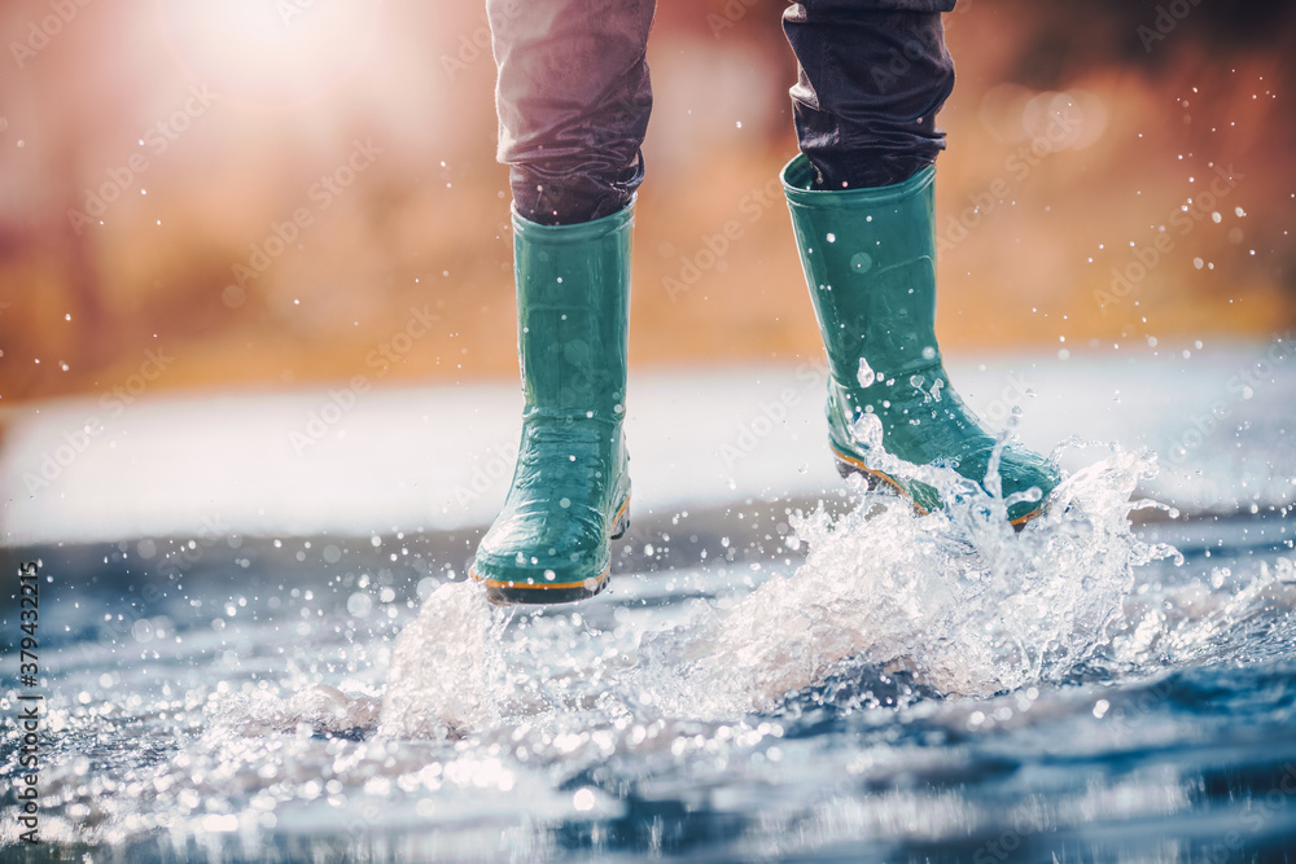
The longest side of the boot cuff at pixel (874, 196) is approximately 0.099 m.
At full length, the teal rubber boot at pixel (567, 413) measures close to 0.257 m.
